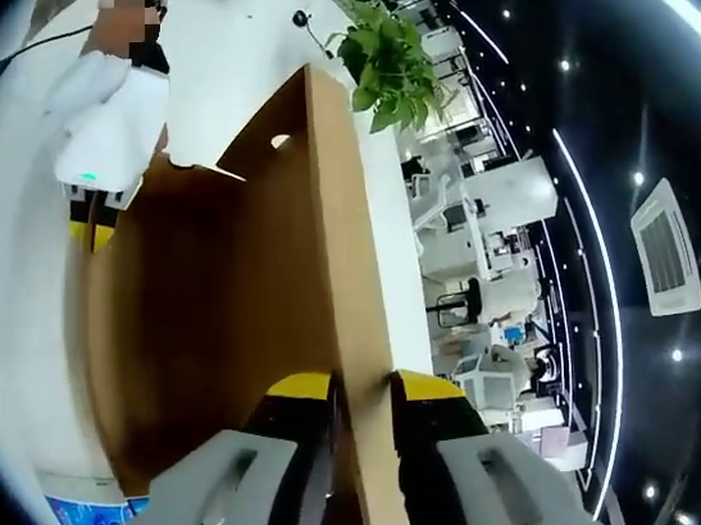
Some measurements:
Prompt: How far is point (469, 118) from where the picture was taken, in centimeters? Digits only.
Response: 482.6

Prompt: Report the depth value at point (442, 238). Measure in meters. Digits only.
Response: 3.124

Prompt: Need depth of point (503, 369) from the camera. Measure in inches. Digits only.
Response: 80.4

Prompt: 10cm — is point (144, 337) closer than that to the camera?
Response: nope

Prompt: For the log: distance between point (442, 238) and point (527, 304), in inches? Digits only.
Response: 53.0

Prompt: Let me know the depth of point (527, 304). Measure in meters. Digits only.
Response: 2.071

